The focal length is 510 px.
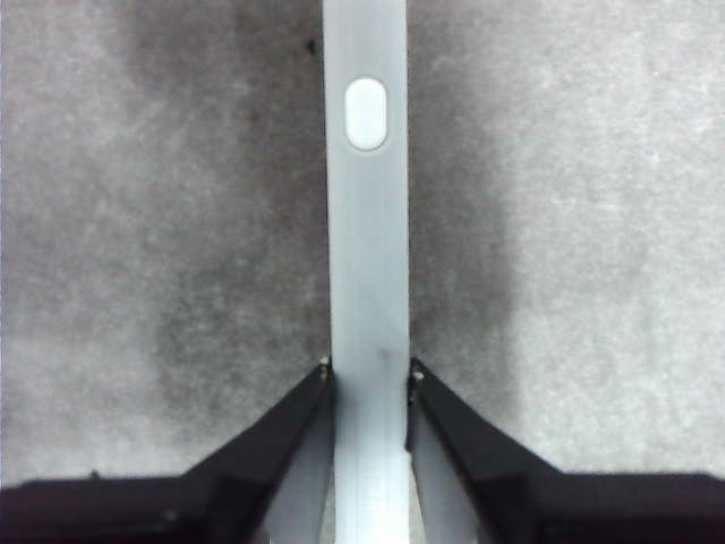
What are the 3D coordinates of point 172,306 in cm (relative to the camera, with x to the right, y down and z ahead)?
(-5.0, 0.9, 13.0)

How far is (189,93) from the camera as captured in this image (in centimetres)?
13.2

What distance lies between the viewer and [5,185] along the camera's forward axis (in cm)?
12.5

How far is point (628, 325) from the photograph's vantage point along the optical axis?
15.0 centimetres

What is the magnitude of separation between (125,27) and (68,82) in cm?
2.0

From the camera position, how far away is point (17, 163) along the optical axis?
0.412 feet

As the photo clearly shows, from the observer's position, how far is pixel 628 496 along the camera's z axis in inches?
2.14

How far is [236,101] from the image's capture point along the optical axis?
0.13 m

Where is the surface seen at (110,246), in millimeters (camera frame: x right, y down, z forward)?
(-65, -7, 128)

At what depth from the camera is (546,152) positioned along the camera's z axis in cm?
14.7

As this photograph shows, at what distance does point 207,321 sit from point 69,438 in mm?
43

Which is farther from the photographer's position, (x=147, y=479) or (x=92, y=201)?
(x=92, y=201)

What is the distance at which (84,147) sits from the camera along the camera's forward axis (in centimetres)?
12.8

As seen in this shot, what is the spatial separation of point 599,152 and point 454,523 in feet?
0.37

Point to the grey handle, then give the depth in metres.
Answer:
[365,227], 0.115 metres

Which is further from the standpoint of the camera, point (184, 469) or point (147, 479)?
point (184, 469)

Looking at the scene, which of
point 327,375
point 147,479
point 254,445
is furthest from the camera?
point 327,375

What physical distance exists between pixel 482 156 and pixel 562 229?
3.1 cm
